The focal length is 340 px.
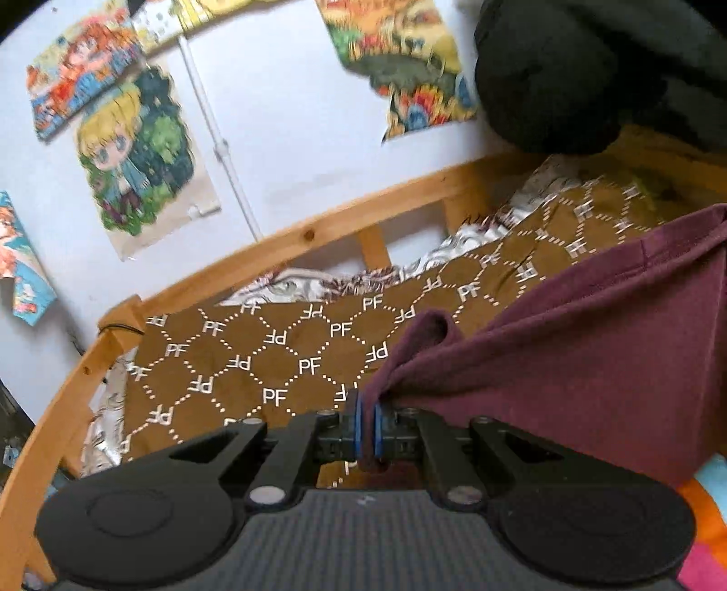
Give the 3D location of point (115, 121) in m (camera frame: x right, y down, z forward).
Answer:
(-0.509, -0.395, 0.454)

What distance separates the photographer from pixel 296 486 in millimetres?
63

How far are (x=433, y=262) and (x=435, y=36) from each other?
0.51 metres

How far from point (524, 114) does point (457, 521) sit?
51.3 centimetres

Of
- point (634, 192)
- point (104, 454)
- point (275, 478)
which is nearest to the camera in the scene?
point (275, 478)

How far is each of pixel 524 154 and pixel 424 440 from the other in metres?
0.74

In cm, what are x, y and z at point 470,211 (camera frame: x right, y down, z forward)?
(21.9, -21.8, 65.9)

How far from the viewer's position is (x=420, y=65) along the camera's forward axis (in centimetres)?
55.7

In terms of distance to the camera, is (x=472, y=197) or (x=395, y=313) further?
(x=472, y=197)

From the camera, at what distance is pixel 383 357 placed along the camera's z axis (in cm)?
46.2

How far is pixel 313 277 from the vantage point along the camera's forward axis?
632 millimetres

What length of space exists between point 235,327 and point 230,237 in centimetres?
23.4

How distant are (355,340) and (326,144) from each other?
39.3 cm

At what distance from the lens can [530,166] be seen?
2.087ft

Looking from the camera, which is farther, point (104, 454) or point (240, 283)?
point (240, 283)

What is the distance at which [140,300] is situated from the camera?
600 millimetres

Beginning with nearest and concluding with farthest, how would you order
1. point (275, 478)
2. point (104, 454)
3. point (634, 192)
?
point (275, 478) < point (104, 454) < point (634, 192)

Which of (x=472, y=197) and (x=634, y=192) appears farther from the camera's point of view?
(x=472, y=197)

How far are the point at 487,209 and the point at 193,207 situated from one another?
0.61 metres

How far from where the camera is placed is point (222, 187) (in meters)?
0.59

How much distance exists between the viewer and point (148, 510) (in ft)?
0.15

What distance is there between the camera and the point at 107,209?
0.53 m

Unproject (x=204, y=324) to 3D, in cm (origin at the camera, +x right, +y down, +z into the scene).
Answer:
(-25.2, 1.4, 48.3)
